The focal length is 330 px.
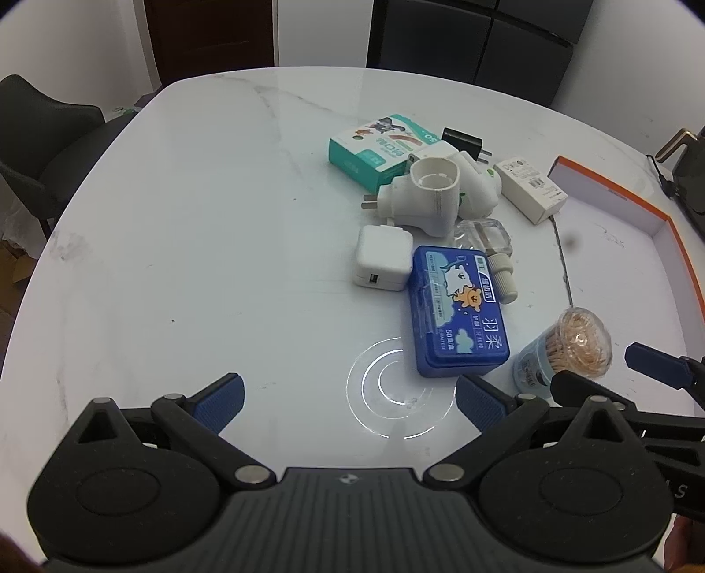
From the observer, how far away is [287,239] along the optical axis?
0.831 ft

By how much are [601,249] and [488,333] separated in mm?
227

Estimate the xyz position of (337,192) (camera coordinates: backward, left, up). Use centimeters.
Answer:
(-28.3, 1.3, 9.7)

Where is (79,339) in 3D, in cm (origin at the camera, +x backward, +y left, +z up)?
(-19.4, 21.6, -3.0)

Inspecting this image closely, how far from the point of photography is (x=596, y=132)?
1.533 ft

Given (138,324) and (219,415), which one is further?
(138,324)

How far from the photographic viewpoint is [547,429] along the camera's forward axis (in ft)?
0.265

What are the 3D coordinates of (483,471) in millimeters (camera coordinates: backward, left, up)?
(-60, -28, -36)

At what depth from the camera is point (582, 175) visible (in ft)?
0.960

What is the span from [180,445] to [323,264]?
0.187 m

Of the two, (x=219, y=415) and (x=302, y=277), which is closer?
(x=219, y=415)

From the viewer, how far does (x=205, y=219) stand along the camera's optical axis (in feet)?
0.849

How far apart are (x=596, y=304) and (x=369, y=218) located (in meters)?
0.230

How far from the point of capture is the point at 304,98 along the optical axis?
0.375 m

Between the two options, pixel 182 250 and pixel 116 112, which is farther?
pixel 116 112

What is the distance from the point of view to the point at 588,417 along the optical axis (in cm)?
7.1

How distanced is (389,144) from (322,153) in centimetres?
7.2

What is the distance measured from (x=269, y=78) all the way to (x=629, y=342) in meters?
0.574

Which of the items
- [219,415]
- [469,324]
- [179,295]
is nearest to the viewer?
[219,415]

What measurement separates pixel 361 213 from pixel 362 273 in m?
0.073

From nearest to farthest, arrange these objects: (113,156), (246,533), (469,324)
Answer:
(246,533)
(469,324)
(113,156)

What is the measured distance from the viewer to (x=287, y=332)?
0.216 m

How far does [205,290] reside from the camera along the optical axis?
22.6 cm
